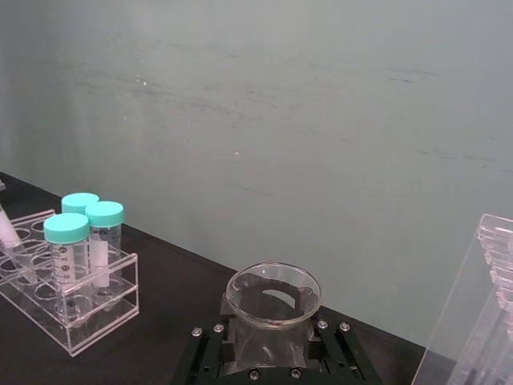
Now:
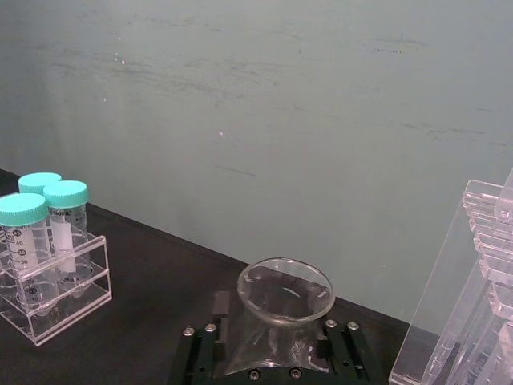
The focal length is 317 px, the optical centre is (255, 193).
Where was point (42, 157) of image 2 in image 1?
[61, 171]
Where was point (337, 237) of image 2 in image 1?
[348, 257]
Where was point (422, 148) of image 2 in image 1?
[433, 173]
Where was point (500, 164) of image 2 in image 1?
[511, 190]
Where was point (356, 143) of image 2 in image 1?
[369, 167]
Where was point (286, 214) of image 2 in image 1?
[298, 233]
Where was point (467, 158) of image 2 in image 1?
[479, 184]
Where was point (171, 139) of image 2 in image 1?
[187, 157]
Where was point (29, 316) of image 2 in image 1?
[67, 328]
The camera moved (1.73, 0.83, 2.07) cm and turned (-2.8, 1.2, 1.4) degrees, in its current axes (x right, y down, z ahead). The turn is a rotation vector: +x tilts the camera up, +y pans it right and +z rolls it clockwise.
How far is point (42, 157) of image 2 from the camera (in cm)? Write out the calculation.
In image 1: (61, 171)
Lens distortion: small
Corrected for the turn = (61, 171) rotated by (2.8, -1.2, -1.4) degrees = (50, 160)
Parallax in x = 50 - 42 = 8 px, too small to triangulate
Estimated depth ≈ 116.3 cm
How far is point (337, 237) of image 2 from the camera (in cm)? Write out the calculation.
In image 1: (348, 257)
Lens distortion: small
Corrected for the turn = (348, 257) rotated by (2.8, -1.2, -1.4) degrees = (341, 239)
Parallax in x = 341 - 337 = 4 px, too small to triangulate
Estimated depth ≈ 74.4 cm
